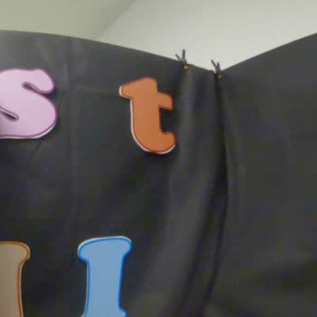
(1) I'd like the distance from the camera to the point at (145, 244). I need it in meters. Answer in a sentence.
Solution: From the lens, the point at (145, 244) is about 0.782m away.
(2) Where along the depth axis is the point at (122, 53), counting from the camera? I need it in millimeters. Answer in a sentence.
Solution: The distance from the camera to the point at (122, 53) is 952mm.
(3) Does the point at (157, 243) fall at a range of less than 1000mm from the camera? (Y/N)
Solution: Y.
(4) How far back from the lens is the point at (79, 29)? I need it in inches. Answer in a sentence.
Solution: The estimated depth of the point at (79, 29) from the camera is 91.6in.
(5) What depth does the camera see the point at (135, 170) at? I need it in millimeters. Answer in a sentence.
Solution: The range from the camera to the point at (135, 170) is 811mm.
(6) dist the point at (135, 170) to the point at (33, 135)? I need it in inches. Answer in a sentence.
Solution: The distance from the point at (135, 170) to the point at (33, 135) is 11.5in.
